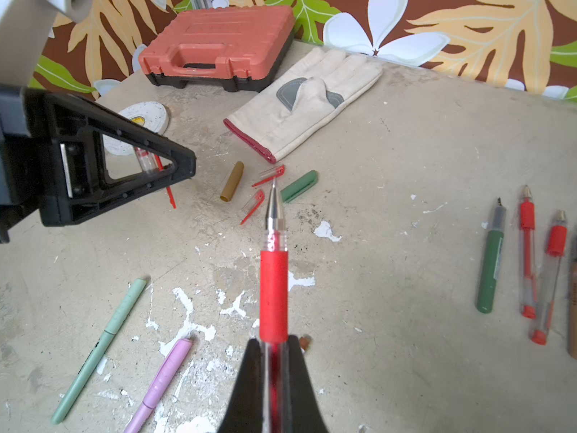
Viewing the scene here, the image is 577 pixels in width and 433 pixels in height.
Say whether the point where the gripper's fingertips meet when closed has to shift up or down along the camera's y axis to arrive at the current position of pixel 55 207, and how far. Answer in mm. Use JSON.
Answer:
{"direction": "up", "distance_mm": 55}

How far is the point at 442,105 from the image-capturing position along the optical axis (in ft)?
1.226

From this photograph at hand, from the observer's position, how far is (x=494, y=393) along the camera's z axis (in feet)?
0.683

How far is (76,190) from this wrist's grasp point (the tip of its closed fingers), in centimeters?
13.0

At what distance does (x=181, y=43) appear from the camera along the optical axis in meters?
0.436

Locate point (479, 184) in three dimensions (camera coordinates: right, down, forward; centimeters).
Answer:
(21.8, -3.4, 30.3)

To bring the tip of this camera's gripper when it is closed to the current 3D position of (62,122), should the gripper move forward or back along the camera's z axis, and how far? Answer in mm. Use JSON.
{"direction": "forward", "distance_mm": 17}

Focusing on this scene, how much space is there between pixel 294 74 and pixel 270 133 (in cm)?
13.8

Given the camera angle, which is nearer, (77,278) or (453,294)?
(453,294)

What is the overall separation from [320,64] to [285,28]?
99mm

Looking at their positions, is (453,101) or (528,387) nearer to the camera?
(528,387)

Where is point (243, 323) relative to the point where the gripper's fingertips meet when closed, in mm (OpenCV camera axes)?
(-38, 51, 150)

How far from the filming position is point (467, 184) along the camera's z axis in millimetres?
304

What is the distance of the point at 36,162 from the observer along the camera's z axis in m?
0.110

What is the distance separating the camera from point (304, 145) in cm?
35.9

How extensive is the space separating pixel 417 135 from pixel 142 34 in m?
0.636

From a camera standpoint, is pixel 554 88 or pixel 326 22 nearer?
pixel 554 88

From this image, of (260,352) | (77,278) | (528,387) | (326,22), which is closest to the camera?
(260,352)

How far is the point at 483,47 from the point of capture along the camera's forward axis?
1.293 feet

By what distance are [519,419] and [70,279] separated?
0.462m

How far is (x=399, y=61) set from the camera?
469 mm

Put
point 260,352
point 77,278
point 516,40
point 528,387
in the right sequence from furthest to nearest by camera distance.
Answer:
point 516,40
point 77,278
point 528,387
point 260,352

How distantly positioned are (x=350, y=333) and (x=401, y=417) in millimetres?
65

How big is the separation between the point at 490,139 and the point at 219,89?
0.428 m

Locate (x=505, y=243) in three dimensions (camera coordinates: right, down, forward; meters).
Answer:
(0.215, 0.025, 0.266)

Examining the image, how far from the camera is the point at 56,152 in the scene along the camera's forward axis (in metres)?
0.112

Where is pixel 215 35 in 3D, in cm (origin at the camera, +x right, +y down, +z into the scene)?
(-13.6, -31.2, 43.7)
